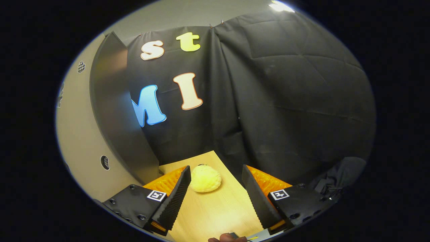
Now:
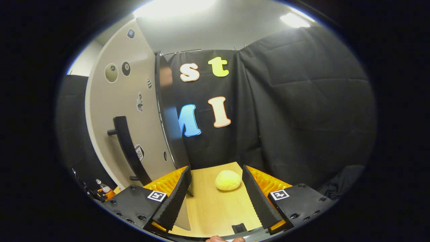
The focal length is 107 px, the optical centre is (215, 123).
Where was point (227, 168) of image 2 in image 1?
[203, 160]
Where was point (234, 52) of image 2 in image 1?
[209, 28]
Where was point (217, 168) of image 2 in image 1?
[191, 161]
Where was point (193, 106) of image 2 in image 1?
[155, 87]
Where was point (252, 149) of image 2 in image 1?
[231, 134]
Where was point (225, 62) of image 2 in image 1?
[197, 36]
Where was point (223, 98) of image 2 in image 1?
[192, 75]
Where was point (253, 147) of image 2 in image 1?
[232, 131]
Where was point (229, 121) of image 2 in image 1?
[200, 101]
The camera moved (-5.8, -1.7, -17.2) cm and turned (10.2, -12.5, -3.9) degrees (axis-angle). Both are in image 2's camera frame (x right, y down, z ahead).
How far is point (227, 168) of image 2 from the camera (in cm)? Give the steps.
Match in image 1: (203, 160)
Lens distortion: too large to triangulate
Depth by eye ≈ 85.1 cm
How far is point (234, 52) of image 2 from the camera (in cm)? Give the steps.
Match in image 1: (209, 28)
Lens distortion: too large to triangulate
Depth by eye ≈ 100.1 cm
